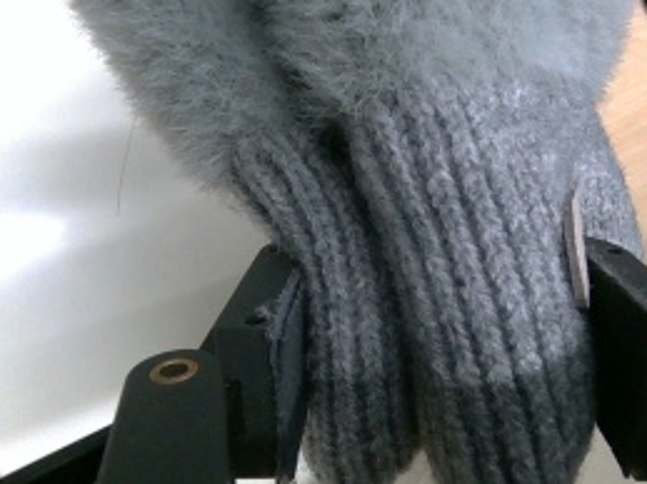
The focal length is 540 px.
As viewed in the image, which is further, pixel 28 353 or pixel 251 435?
pixel 28 353

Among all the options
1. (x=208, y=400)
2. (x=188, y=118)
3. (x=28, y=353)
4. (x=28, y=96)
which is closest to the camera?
(x=208, y=400)

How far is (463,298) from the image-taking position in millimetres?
73

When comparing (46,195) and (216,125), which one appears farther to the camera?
(46,195)

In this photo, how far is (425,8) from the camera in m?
0.073

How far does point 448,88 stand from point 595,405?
5.2 cm

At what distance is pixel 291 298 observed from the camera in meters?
0.081

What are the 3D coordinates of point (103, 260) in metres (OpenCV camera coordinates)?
(-0.074, 0.006, 0.194)

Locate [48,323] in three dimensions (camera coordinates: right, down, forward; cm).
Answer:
(-8.6, 2.6, 18.3)

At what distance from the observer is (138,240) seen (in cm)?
20.0

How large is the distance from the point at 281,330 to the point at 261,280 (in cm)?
1.1

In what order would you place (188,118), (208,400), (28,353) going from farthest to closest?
(28,353)
(188,118)
(208,400)

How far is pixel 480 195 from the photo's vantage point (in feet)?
0.240

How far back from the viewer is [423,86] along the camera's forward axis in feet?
0.244

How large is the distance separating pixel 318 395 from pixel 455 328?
0.080 feet

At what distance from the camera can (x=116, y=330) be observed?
0.189 m

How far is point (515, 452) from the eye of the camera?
0.073 meters

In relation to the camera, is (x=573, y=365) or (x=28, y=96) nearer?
(x=573, y=365)

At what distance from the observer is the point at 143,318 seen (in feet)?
0.633

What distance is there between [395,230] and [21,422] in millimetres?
149

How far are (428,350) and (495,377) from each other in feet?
0.033

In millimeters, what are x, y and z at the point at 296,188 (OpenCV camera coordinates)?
(-4, -8, 85)
